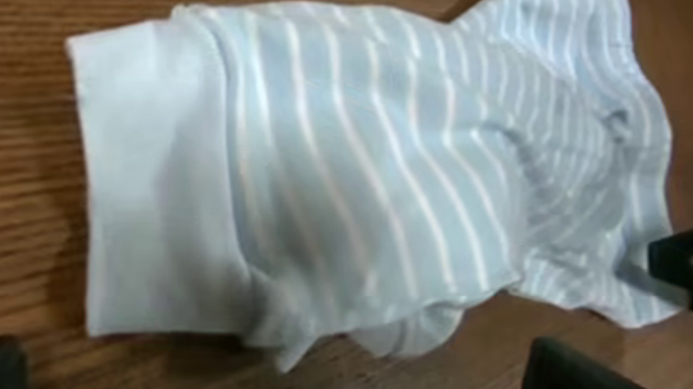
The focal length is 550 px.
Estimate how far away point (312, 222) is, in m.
0.124
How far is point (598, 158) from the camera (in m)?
0.209
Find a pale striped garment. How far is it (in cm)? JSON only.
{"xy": [368, 164], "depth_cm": 13.1}
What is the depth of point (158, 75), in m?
0.119
